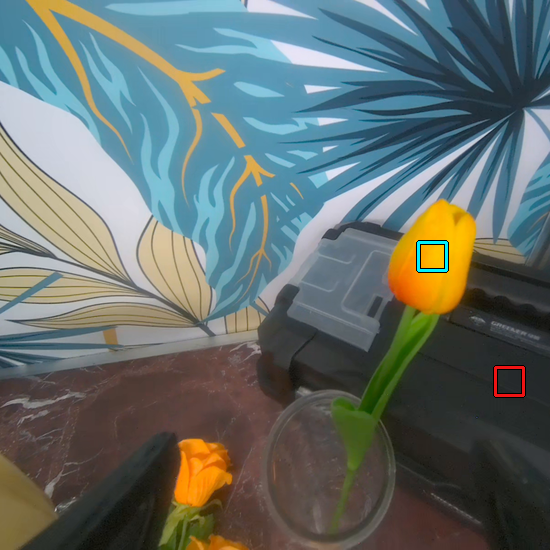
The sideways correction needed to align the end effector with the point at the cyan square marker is 4.3 centimetres to the right.
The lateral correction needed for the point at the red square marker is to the right.
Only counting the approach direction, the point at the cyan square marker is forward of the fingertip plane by 5.1 centimetres.
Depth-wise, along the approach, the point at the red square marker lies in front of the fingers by 10.4 centimetres.
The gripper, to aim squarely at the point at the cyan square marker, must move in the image up.
